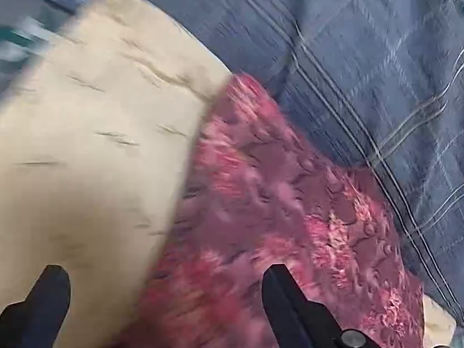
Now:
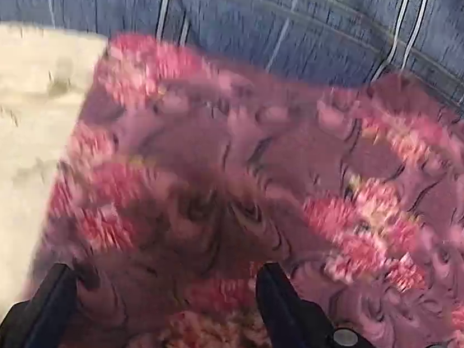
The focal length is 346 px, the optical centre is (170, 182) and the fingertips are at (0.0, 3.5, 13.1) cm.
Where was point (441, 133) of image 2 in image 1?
[379, 212]
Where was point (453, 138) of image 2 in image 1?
[384, 218]
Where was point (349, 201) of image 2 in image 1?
[326, 226]
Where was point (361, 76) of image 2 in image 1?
[347, 162]
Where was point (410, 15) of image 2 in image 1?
[391, 142]
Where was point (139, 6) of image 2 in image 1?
[258, 62]
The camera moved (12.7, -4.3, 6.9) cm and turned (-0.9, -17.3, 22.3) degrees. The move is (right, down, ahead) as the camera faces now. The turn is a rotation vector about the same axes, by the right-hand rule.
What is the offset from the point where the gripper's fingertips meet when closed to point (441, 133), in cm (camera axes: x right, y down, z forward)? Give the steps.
Same point in image 1: (379, 212)
Lens distortion: too large to triangulate
Depth by eye: about 18.6 cm
Right of the camera: about 19.1 cm
Down from the camera: about -3.5 cm
From the fingertips = (right, down, depth) - fingertips = (19.1, -3.5, 18.6) - (0.0, 3.5, 13.1) = (19.1, -7.0, 5.5) cm
Between the fingers? no
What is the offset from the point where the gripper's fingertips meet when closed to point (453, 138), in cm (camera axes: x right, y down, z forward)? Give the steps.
Same point in image 1: (384, 218)
Lens distortion: too large to triangulate
Depth by eye: about 18.5 cm
Right of the camera: about 20.4 cm
Down from the camera: about -3.2 cm
From the fingertips = (right, down, depth) - fingertips = (20.4, -3.2, 18.5) - (0.0, 3.5, 13.1) = (20.4, -6.7, 5.4) cm
Between the fingers? no
